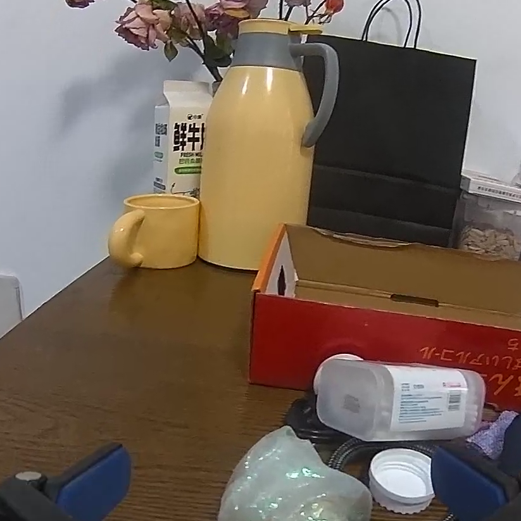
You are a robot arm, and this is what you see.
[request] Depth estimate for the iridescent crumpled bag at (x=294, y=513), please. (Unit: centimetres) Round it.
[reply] approximately 16 cm
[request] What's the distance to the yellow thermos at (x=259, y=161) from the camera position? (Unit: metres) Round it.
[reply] approximately 0.52 m
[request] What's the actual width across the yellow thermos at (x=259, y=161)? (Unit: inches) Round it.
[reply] approximately 5 in
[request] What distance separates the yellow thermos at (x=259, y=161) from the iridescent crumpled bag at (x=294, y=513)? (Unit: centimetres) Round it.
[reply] approximately 44 cm
